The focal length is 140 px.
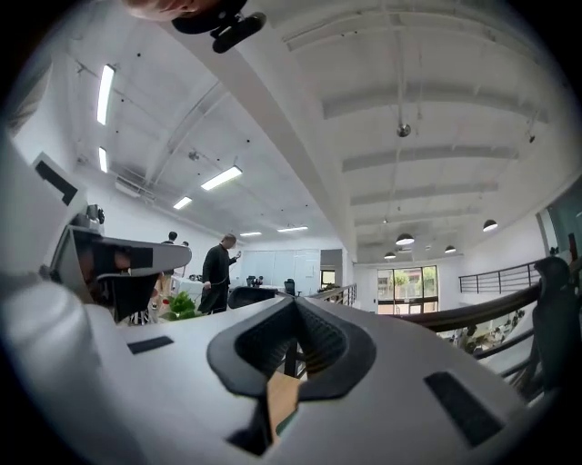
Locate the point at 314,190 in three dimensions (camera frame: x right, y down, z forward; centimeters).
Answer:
(25.1, -49.3, 159.7)

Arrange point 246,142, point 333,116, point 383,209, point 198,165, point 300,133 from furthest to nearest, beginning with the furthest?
point 383,209
point 198,165
point 246,142
point 333,116
point 300,133

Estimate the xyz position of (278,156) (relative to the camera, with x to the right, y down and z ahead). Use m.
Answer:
(-0.352, -1.814, 3.080)

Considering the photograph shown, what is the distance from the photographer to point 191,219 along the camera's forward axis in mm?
5363

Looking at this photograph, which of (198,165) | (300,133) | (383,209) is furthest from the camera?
(383,209)

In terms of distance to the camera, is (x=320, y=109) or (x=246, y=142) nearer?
(x=320, y=109)

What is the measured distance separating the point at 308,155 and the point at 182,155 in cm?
379.1

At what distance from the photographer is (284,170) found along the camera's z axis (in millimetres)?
3528

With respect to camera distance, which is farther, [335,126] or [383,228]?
[383,228]

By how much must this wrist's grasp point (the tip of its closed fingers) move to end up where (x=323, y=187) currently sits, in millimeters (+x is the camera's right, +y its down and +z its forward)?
(355, -562, 1426)

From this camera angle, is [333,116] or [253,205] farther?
[253,205]

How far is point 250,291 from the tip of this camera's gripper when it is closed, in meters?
0.824

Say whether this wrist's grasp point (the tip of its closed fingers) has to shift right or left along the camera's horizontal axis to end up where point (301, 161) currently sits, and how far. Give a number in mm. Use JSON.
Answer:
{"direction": "right", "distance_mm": 83}

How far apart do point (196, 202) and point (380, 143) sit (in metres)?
6.774

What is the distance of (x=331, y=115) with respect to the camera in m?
1.861

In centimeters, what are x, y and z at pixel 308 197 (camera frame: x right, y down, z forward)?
(54.0, -118.2, 469.1)

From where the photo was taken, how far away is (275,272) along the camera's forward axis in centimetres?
634.5

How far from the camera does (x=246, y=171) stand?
3582 millimetres

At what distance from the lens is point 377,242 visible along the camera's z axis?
7171 mm

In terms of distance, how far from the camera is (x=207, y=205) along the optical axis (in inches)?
218.83

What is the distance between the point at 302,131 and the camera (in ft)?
3.505

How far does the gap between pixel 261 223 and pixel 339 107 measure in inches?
237.37

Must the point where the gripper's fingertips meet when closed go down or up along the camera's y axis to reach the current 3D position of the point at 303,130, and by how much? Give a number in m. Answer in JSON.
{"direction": "up", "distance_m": 0.992}

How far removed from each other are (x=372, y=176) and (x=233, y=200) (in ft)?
16.130

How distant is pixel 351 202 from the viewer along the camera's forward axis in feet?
14.771

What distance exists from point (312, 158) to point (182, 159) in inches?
154.28

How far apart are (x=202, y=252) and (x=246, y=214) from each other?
2.858 meters
